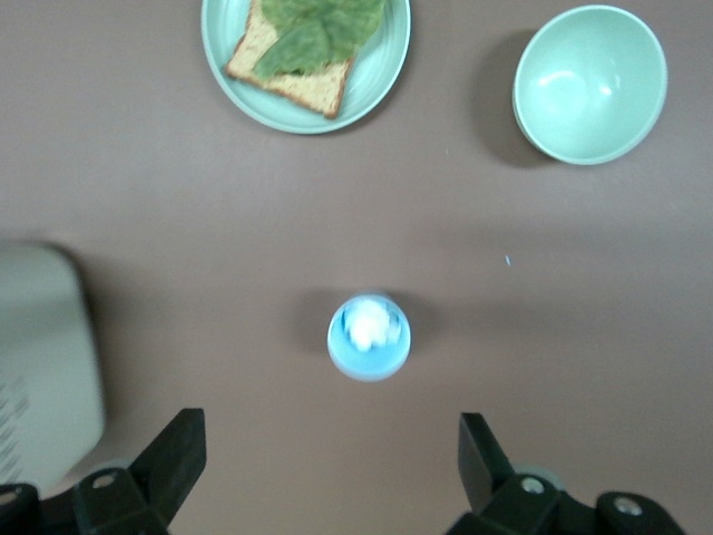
Horizontally, the pale green bowl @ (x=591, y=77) is offset from the gripper to the right.
The forward distance from the fingertips along the gripper's axis to the pale green bowl is 280 millimeters.
To be aimed dead at the pale green bowl, I should move in my camera view up.
